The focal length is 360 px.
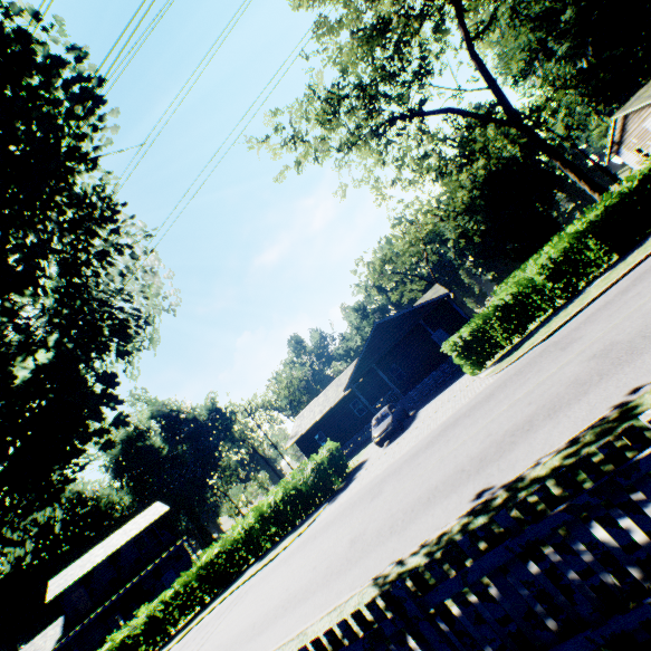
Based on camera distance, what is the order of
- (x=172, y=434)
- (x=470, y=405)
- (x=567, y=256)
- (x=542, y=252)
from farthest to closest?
(x=172, y=434) → (x=542, y=252) → (x=567, y=256) → (x=470, y=405)

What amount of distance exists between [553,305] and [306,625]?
53.7ft

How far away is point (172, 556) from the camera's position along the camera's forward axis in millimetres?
35525

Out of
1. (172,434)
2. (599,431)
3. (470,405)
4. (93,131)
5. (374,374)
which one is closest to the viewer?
(599,431)

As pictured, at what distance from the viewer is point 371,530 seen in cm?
985

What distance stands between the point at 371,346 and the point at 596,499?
25.6 metres

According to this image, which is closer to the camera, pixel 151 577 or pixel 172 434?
pixel 151 577

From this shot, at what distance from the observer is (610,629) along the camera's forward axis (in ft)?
8.88

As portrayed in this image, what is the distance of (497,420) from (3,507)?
15.2 metres

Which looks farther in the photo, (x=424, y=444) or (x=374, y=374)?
(x=374, y=374)

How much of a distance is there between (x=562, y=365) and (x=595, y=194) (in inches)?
574

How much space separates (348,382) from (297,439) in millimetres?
10110

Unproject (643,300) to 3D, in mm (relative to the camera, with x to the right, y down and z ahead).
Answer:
(8007, -608, 9208)

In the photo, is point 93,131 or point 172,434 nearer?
point 93,131

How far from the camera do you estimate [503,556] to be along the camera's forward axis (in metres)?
2.95

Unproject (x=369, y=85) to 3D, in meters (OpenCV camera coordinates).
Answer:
(2.29, -12.70, 19.23)

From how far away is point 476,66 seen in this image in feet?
64.3

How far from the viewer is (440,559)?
5.67 metres

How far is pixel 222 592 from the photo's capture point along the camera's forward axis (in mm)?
20118

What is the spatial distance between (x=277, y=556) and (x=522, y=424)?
1460cm

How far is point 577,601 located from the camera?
2810mm

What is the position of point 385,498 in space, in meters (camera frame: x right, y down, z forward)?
(1.95, 5.62, 11.54)

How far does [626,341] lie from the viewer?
309 inches
